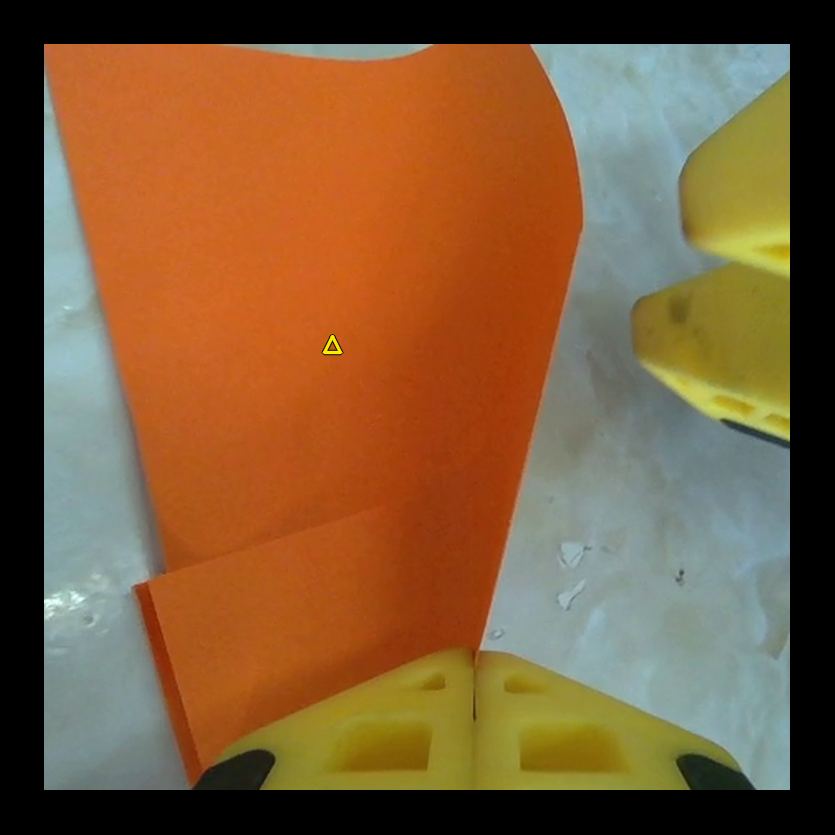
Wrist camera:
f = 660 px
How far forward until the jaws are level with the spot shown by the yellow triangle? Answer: Roughly 6 cm.
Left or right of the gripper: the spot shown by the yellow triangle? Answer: Looks like left.
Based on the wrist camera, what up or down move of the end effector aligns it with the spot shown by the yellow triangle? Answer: Shift 3 cm up to line up.
